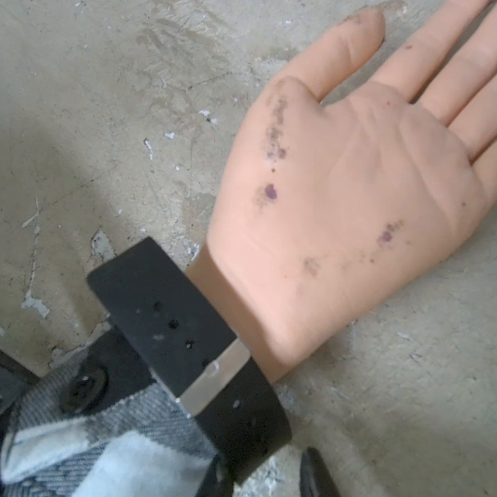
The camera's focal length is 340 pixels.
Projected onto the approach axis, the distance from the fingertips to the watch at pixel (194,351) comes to 0.2 in.
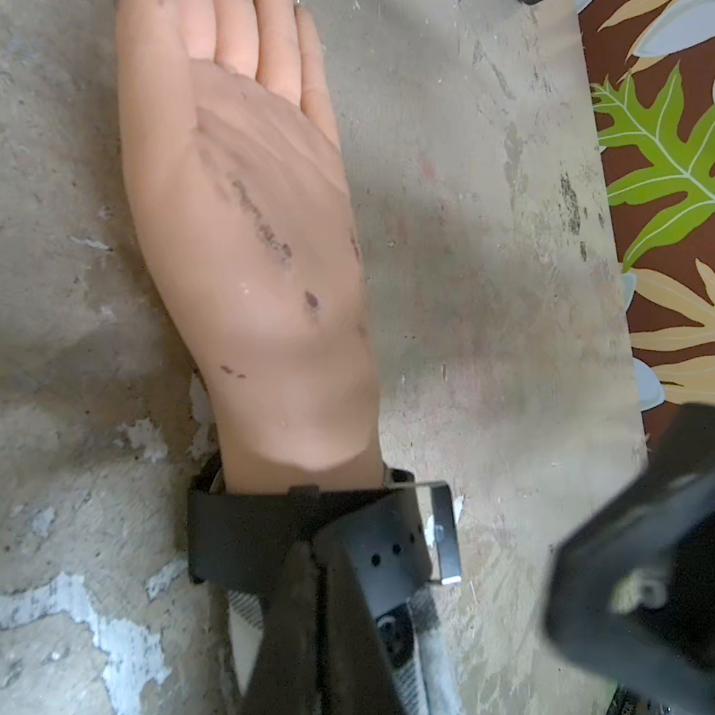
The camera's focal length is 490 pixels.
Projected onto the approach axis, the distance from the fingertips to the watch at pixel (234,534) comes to 0.7 in.
